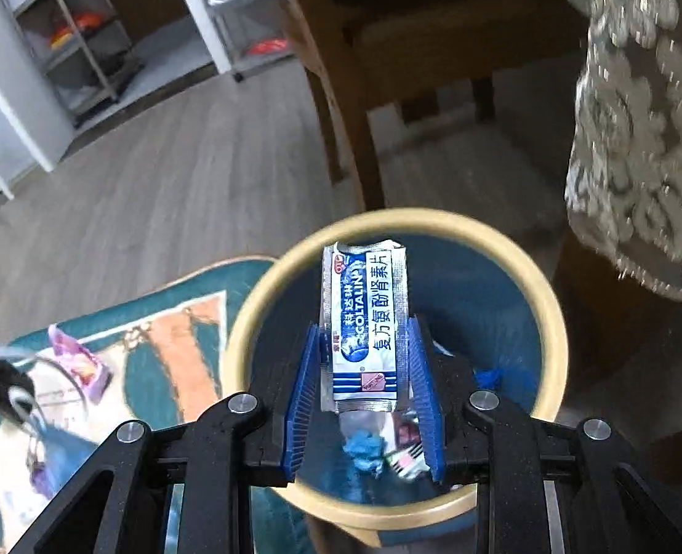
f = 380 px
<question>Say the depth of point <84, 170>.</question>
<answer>About 133.9 cm</answer>
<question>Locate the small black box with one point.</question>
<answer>I can't answer that: there isn't a small black box in the photo.</answer>
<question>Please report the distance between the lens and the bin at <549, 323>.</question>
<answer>About 24.0 cm</answer>
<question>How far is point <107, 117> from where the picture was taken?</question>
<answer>About 165.0 cm</answer>
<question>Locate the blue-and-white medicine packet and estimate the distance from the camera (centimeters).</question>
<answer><364, 298>, 12.4 cm</answer>
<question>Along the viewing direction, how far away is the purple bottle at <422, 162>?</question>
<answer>I can't spot any purple bottle.</answer>
